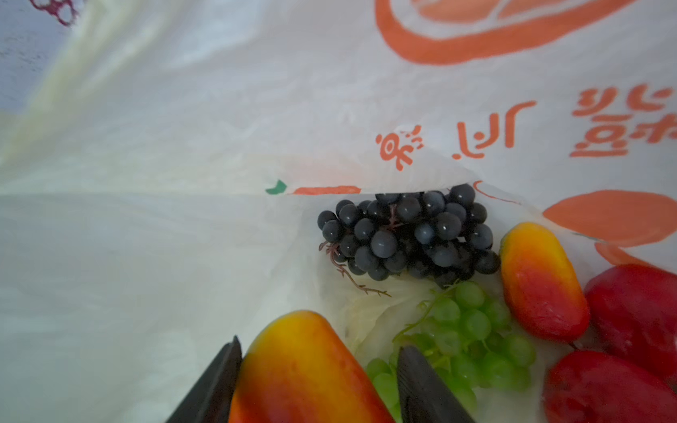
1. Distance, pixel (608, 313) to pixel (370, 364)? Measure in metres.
0.153 m
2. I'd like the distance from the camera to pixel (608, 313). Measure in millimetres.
181 mm
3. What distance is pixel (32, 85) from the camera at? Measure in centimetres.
34.4 cm
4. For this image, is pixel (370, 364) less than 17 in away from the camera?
yes
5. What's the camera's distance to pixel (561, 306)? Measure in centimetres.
18.5 cm
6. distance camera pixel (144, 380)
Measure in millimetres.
240 mm
